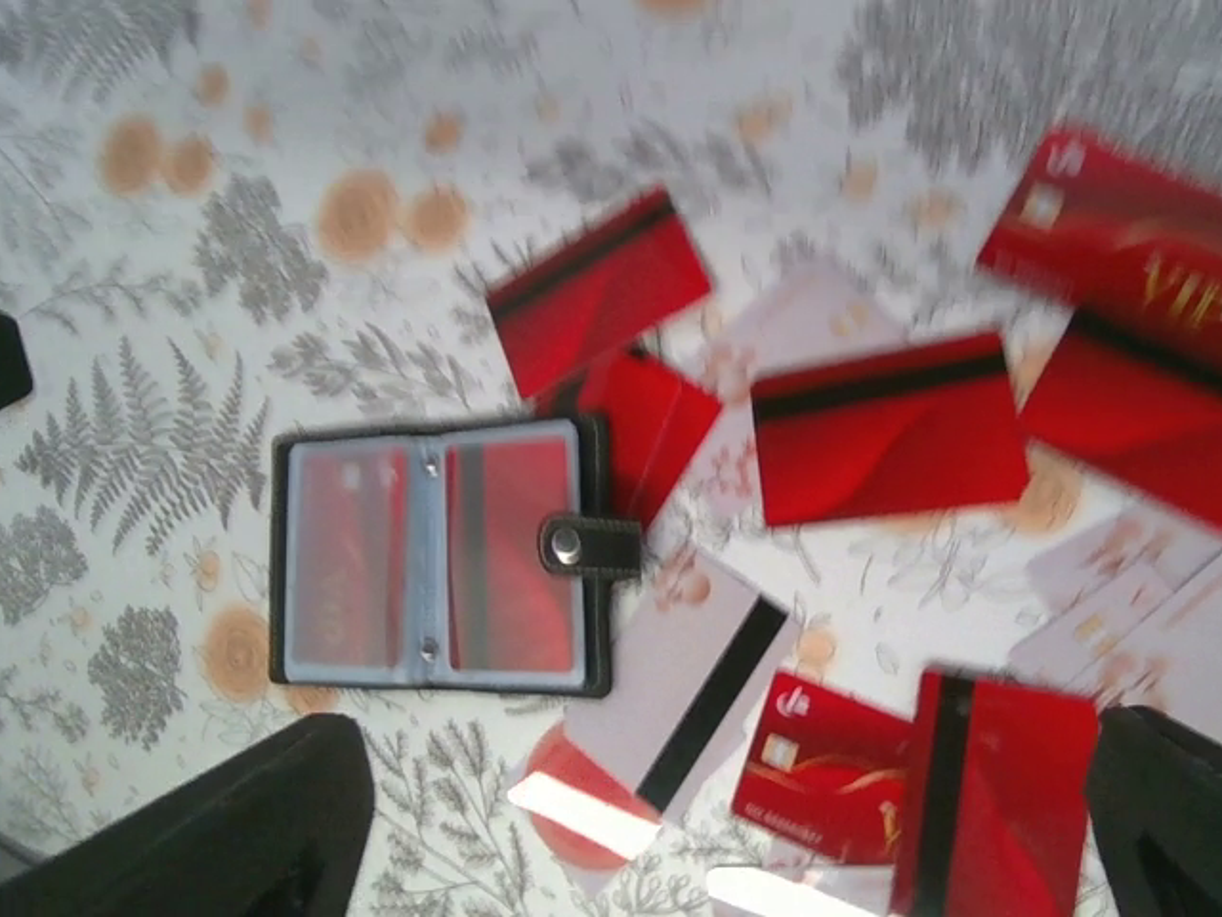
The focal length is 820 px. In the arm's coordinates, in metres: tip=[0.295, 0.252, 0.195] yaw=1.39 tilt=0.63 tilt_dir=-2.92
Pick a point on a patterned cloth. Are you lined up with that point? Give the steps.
Patterned cloth: pixel (235, 182)
Spot straight below the gripper: (898, 638)
Gap right in the image ≈ -0.293 m
Gap up in the image ≈ 0.203 m
Image right, in the arm's axes = (cos(yaw), sin(yaw)) = (cos(1.39), sin(1.39)) = (0.180, 0.984)
Image up, in the arm's axes = (-sin(yaw), cos(yaw)) = (-0.984, 0.180)
Move = gap right × image right + gap up × image up = -0.293 × (0.180, 0.984) + 0.203 × (-0.984, 0.180) = (-0.252, -0.252) m
New position = tip + move = (0.295, 0.252) + (-0.252, -0.252) = (0.043, 0.000) m
Length of the move = √((-0.252)² + (-0.252)²) = 0.356 m
Lined up (within 0.02 m)? 0.356 ≥ 0.02, so no
